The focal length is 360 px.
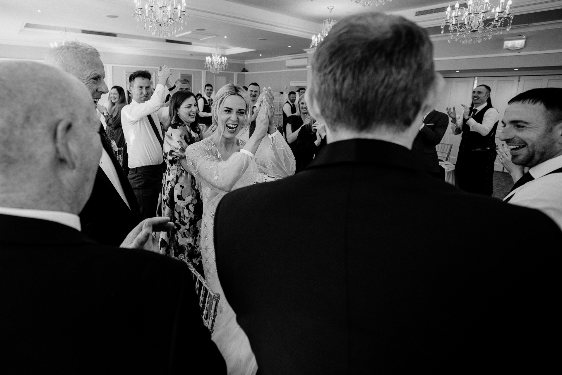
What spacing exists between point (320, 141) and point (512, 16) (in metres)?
3.45

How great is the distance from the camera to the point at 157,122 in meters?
3.64

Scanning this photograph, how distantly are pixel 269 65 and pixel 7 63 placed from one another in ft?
51.3

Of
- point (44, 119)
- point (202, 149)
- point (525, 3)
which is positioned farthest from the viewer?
point (525, 3)

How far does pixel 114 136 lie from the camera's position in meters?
3.99

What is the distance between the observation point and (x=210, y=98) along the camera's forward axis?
7.52 m

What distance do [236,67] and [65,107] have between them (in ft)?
54.7

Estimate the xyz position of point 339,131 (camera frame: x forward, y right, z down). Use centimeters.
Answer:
(66, 11, -10)

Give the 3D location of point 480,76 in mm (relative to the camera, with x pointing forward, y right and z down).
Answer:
(8867, 4938, -2739)

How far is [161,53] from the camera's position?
1399cm

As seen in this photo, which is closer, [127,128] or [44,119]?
[44,119]

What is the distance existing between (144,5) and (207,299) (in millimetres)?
7334

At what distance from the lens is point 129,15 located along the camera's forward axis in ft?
26.0

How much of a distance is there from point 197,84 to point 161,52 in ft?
6.97

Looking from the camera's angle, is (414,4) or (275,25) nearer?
(414,4)

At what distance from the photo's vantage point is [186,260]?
241 centimetres

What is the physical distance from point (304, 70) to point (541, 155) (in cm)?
1300

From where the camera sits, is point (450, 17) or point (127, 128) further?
point (450, 17)

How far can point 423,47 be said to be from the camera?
61 centimetres

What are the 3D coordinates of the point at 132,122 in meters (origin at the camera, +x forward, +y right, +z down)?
(3.37, -1.40, -0.61)

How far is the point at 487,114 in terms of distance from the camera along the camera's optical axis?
4898mm

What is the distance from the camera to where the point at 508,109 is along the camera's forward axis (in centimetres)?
175

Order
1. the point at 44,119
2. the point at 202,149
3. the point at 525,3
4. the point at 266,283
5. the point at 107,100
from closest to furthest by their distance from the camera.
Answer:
the point at 44,119
the point at 266,283
the point at 202,149
the point at 525,3
the point at 107,100
